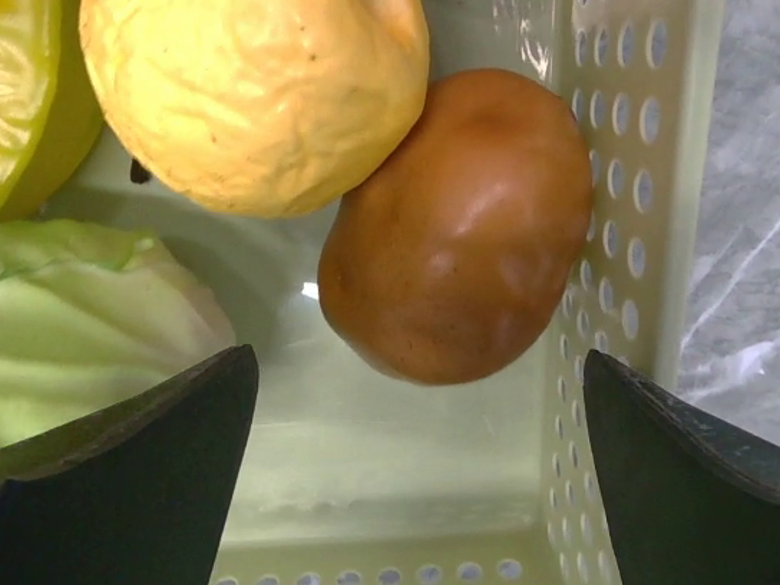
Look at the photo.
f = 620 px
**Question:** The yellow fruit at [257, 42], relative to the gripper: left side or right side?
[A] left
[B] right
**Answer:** [A] left

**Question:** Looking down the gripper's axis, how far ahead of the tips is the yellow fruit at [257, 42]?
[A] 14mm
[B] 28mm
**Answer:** [B] 28mm

